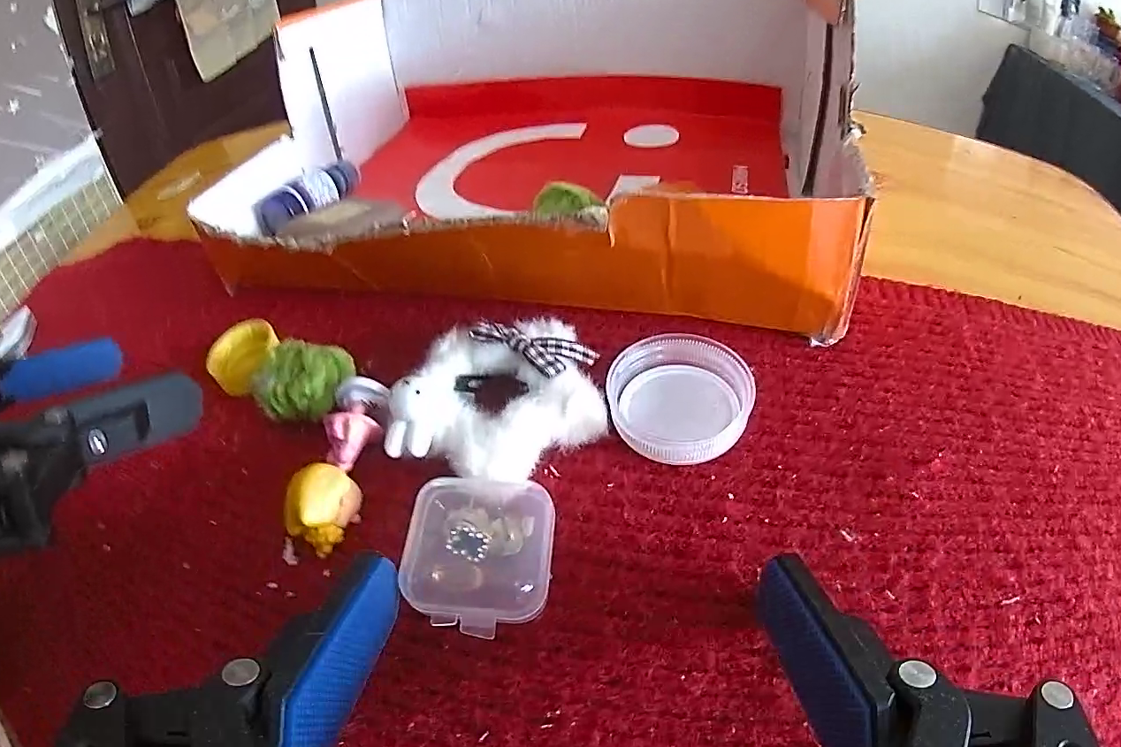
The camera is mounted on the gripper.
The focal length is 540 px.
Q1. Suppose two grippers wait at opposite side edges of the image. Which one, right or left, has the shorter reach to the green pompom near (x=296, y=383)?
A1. Left.

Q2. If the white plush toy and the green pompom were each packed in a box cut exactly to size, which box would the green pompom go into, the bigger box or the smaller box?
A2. The smaller box.

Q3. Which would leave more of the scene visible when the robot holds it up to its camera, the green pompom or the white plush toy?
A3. The green pompom.

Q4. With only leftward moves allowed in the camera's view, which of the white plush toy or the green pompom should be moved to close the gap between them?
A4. The white plush toy.

